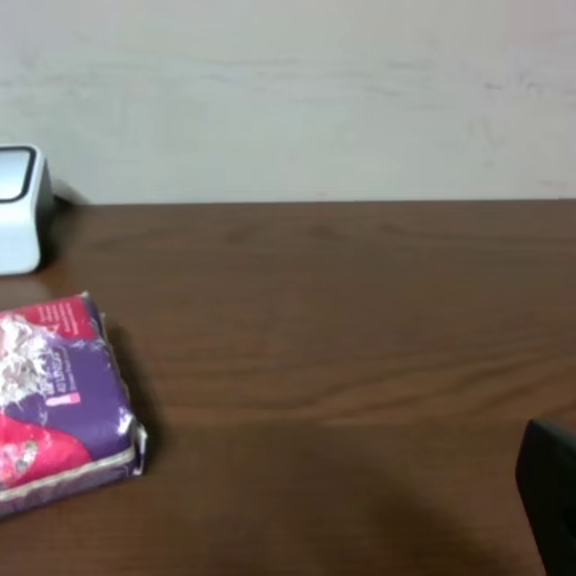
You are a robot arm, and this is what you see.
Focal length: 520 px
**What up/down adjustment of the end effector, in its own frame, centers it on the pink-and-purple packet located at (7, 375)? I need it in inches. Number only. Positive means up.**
-3.2

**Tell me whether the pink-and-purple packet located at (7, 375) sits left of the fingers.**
yes

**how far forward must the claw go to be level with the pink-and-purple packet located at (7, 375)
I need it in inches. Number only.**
6.0

